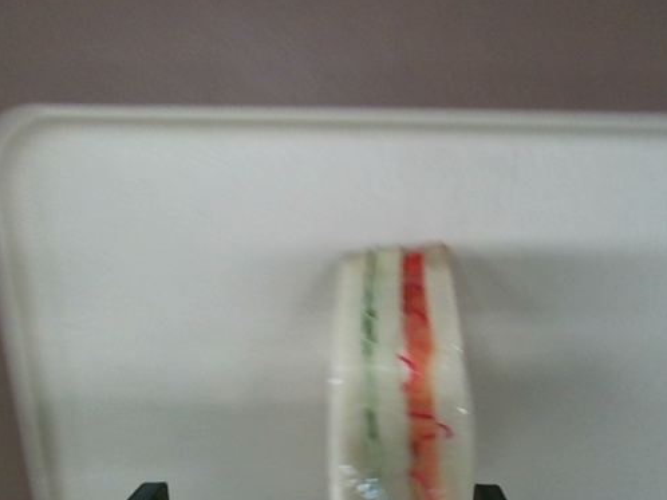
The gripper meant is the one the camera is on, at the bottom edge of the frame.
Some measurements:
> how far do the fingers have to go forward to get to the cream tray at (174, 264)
approximately 8.9 centimeters
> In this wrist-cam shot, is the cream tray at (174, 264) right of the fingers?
no
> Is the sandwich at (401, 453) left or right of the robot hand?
right
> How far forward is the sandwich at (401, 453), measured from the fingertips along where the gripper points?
approximately 2.0 centimeters
